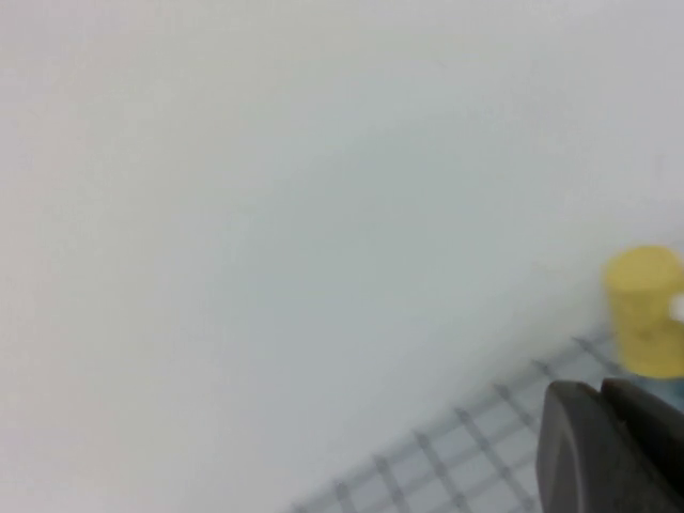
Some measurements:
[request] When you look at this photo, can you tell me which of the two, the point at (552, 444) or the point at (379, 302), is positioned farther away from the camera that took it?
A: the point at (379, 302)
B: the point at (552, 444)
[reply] A
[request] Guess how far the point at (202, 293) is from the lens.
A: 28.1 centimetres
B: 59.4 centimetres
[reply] B
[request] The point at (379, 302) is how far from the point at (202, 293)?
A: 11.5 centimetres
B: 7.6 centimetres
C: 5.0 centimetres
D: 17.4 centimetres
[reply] D
